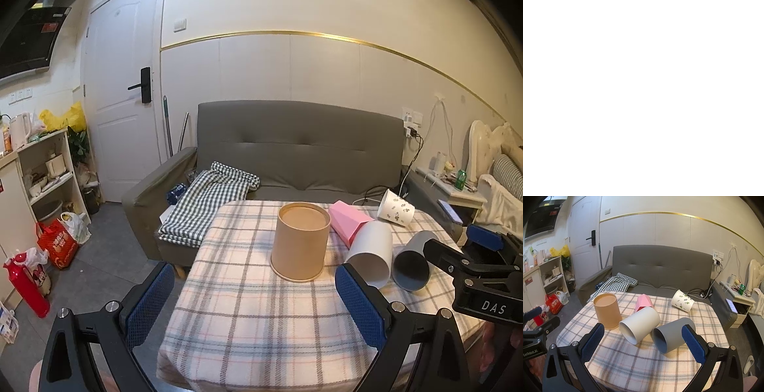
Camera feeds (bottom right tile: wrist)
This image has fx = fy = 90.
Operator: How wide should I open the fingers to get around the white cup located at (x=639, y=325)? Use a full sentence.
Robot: From the image, the width of the white cup located at (x=639, y=325) is estimated at 66 mm.
